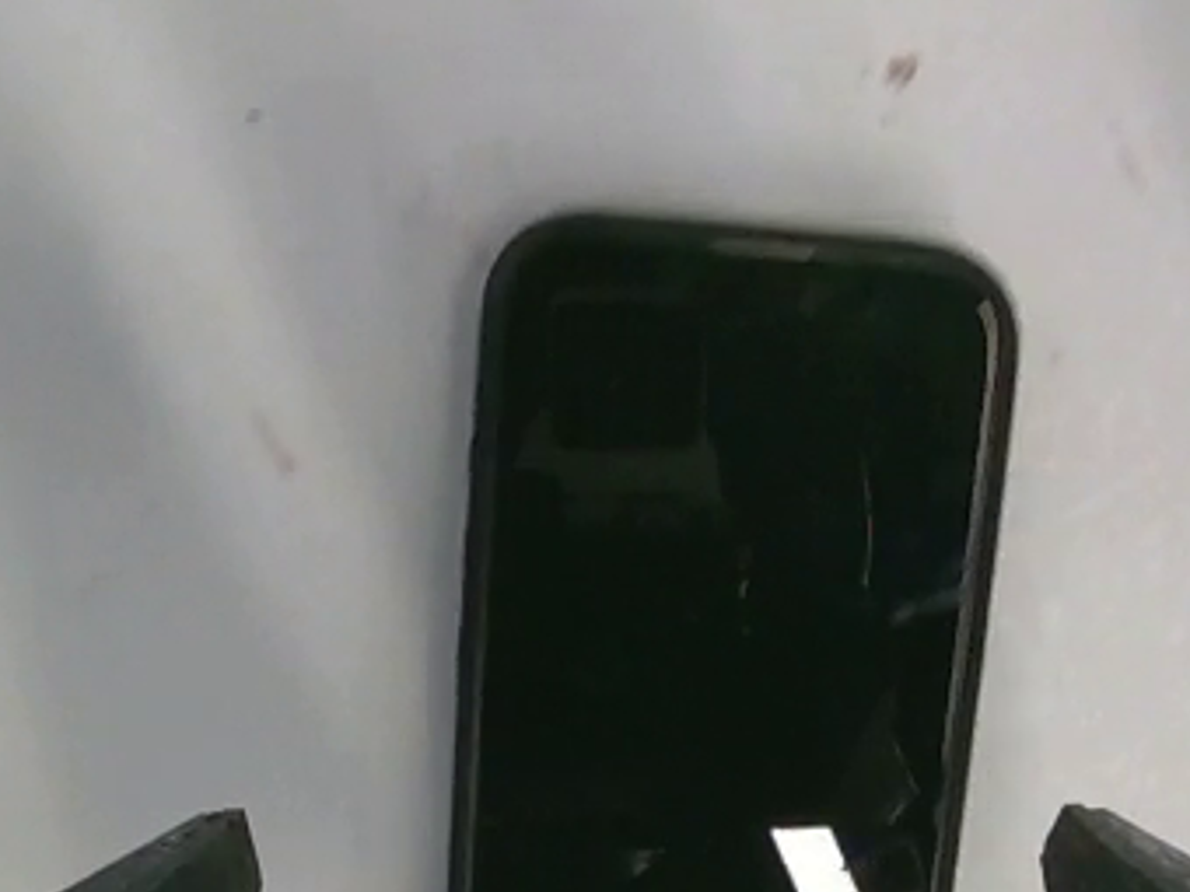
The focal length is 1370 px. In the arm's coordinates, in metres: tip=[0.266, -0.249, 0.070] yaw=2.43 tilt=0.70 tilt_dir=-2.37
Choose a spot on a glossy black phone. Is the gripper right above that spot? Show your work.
Glossy black phone: pixel (722, 722)
Where the gripper would land: (623, 705)
Gap right in the picture ≈ 0.015 m
Gap up in the picture ≈ -0.003 m
Picture right, in the arm's axes = (cos(yaw), sin(yaw)) = (cos(2.43), sin(2.43)) = (-0.757, 0.653)
Picture up, in the arm's axes = (-sin(yaw), cos(yaw)) = (-0.653, -0.757)
Move = gap right × picture right + gap up × picture up = 0.015 × (-0.757, 0.653) + (-0.003) × (-0.653, -0.757) = (-0.009, 0.012) m
New position = tip + move = (0.266, -0.249) + (-0.009, 0.012) = (0.257, -0.237) m
Distance to move = √((-0.009)² + 0.012²) = 0.015 m
Lined up (within 0.02 m)? 0.015 < 0.02, so yes
